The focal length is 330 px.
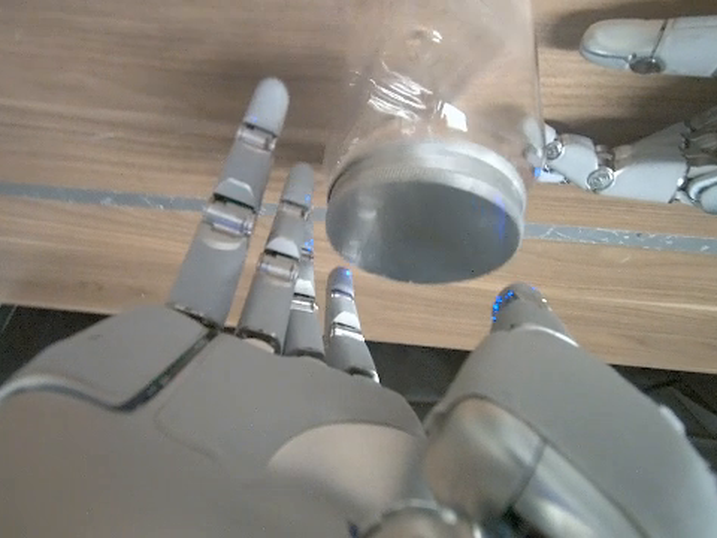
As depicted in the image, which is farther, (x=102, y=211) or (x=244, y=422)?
(x=102, y=211)

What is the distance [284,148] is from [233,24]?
70mm

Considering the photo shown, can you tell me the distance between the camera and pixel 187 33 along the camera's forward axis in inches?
6.90

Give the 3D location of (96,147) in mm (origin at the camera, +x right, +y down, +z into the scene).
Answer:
(-188, -81, 218)

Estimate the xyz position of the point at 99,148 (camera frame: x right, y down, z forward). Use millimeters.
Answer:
(-186, -80, 219)

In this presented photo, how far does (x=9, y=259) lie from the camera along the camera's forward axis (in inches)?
12.10

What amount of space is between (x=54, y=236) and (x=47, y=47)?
18.1 centimetres

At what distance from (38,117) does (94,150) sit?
0.035m

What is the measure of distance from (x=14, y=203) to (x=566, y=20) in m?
0.413

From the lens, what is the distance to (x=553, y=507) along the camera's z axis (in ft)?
0.153

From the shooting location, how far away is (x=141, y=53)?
0.179m

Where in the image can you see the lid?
(423, 206)

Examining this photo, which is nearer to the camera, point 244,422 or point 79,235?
point 244,422

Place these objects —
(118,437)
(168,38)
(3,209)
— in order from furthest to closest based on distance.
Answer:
(3,209) > (168,38) > (118,437)

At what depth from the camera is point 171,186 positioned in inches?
9.61

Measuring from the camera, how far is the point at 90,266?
1.039 ft

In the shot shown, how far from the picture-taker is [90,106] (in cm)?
19.8

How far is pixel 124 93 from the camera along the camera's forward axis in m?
0.193
